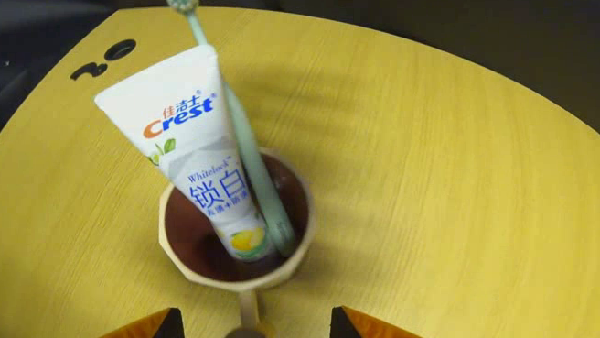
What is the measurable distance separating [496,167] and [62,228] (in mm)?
452

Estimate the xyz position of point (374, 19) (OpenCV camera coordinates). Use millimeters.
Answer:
(109, -227, 345)

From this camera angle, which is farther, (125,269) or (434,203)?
(434,203)

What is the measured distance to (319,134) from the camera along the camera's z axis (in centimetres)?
27.4

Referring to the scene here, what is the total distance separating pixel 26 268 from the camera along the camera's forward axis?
196 millimetres

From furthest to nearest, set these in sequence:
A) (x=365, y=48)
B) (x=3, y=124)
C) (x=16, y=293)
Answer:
(x=3, y=124) > (x=365, y=48) > (x=16, y=293)

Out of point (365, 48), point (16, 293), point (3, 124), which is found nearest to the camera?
point (16, 293)

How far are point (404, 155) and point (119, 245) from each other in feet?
0.905

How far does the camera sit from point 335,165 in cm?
25.8

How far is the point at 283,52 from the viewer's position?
33.2cm

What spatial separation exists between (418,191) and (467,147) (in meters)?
0.088

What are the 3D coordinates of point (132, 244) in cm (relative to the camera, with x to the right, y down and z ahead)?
(-14.4, 7.4, 21.8)

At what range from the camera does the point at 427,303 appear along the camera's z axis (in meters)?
0.199

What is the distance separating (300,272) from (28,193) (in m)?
0.326

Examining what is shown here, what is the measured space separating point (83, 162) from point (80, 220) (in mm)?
77

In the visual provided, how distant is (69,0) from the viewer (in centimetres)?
34.9

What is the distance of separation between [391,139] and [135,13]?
1.637ft

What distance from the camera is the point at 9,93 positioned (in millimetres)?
425

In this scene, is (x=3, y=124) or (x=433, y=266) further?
(x=3, y=124)

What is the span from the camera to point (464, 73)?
1.059ft

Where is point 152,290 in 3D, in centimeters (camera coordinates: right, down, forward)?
(-11.7, 11.3, 19.9)

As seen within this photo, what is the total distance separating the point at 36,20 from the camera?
0.339 metres

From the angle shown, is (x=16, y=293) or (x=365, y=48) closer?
(x=16, y=293)
